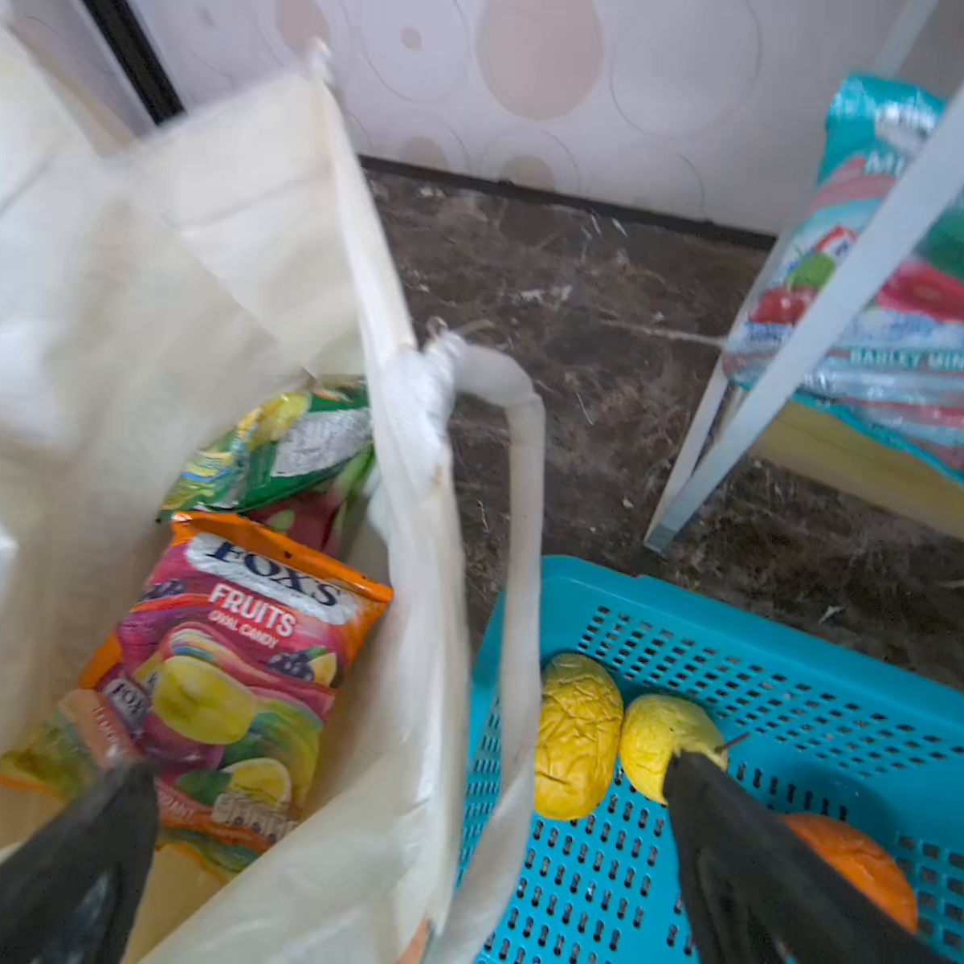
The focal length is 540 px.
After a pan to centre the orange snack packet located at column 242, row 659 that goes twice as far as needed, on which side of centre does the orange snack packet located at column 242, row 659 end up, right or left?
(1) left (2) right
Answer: 2
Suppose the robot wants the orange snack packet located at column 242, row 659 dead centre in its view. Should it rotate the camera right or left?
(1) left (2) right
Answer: 1
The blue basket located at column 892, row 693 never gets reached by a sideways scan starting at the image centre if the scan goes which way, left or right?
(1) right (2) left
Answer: 2
